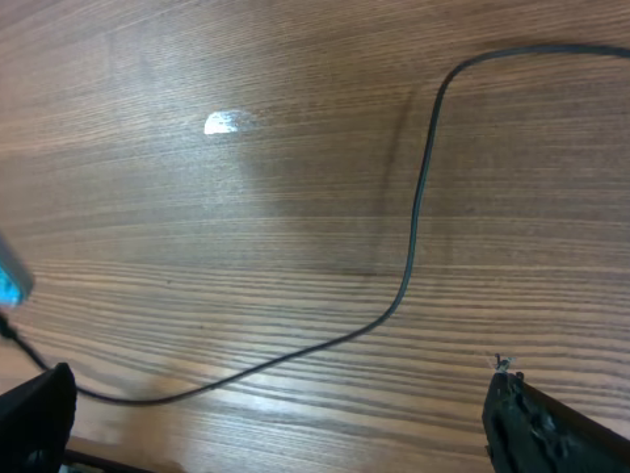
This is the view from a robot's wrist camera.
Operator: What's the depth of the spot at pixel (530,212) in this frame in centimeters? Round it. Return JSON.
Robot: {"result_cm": 30}
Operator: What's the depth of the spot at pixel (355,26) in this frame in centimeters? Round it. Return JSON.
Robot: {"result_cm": 32}
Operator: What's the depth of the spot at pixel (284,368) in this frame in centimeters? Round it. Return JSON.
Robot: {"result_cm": 38}
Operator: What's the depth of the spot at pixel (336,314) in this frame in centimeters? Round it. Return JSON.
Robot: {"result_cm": 35}
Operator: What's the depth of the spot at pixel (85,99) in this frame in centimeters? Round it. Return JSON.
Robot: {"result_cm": 41}
